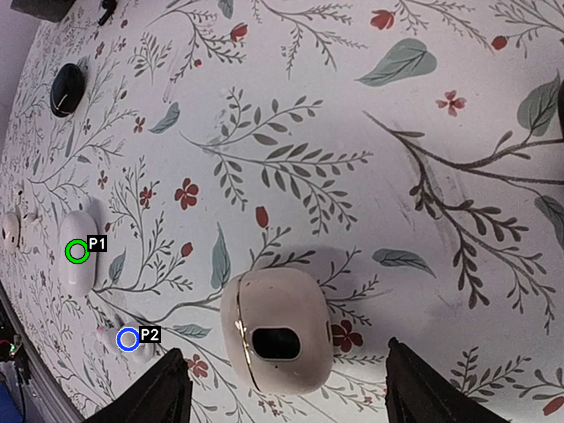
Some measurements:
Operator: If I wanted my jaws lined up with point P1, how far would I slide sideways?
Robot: Left by 14.6cm
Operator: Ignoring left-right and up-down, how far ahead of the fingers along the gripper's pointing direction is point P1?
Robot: 8.6cm
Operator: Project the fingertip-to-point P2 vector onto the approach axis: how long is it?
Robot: 4.8cm
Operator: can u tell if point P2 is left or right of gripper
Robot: Left
